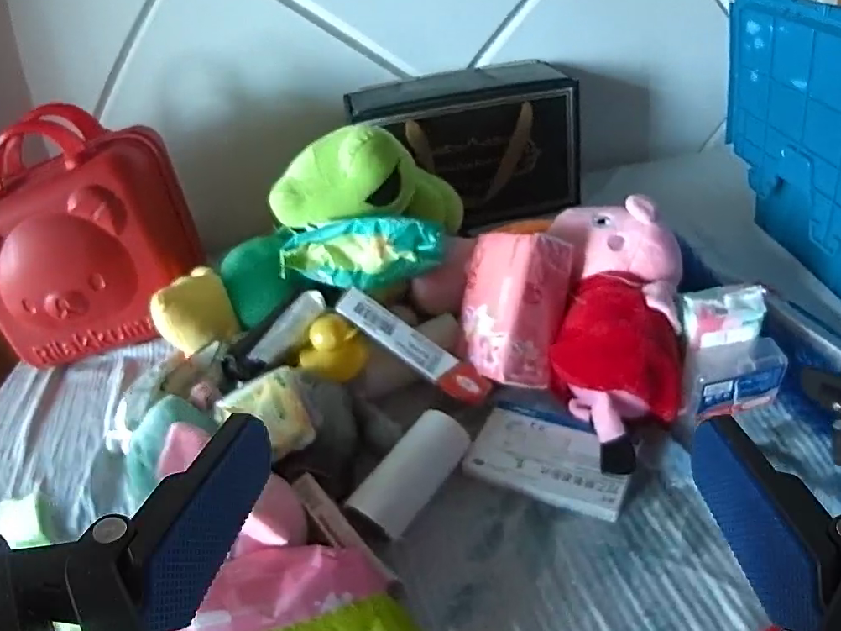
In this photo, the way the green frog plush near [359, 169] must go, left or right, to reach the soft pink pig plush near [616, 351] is right.
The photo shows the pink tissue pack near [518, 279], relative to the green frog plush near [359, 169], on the right.
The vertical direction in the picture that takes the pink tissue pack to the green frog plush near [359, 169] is up.
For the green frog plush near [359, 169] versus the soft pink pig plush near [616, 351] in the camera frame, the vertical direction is up.
